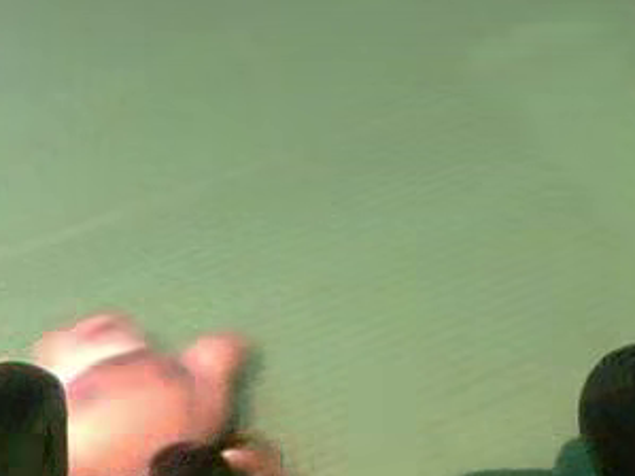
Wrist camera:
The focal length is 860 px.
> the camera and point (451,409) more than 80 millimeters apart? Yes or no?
Yes.
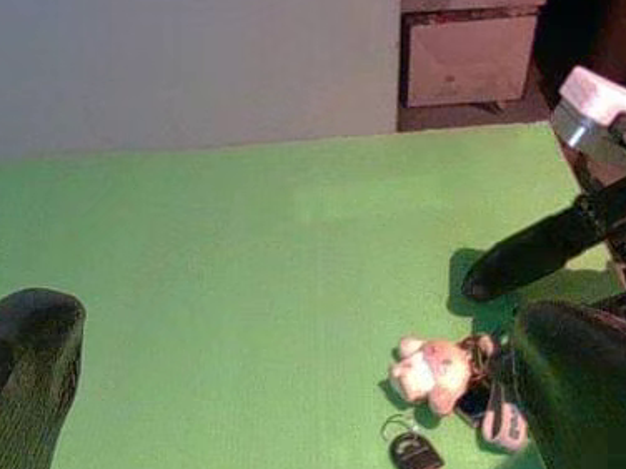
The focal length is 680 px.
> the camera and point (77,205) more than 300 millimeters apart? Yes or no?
Yes.
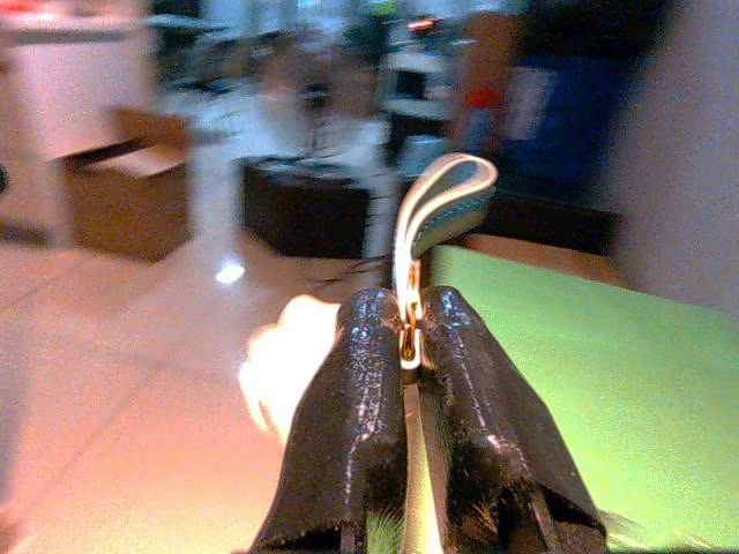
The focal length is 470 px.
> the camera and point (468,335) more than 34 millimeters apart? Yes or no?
Yes.
